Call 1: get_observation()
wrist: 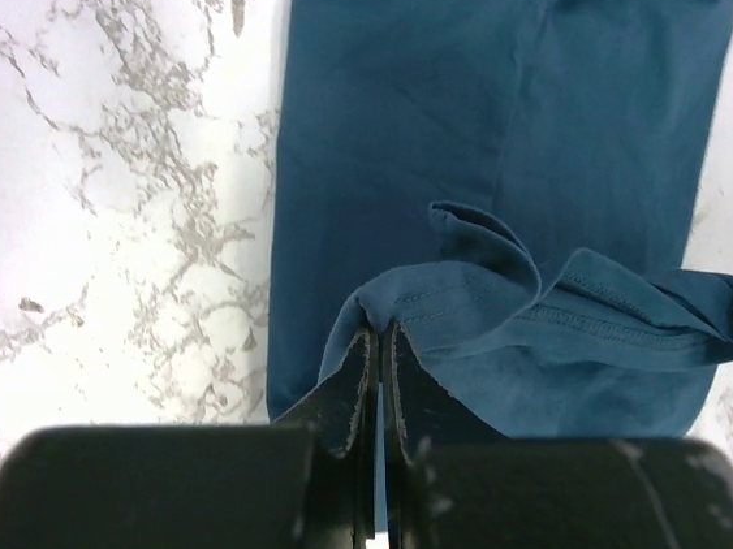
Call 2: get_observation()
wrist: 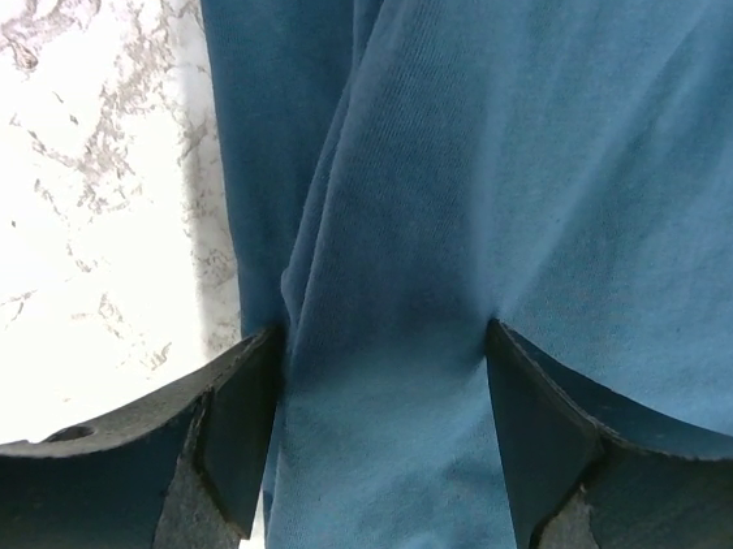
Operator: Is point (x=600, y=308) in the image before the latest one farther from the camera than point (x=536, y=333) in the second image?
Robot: yep
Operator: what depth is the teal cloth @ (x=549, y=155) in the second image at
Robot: 14.0 centimetres
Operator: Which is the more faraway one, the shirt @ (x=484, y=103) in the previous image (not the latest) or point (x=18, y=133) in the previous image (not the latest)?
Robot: the shirt @ (x=484, y=103) in the previous image (not the latest)
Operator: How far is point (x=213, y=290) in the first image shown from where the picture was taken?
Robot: 23.7 centimetres
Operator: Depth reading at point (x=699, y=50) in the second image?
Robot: 14.4 centimetres
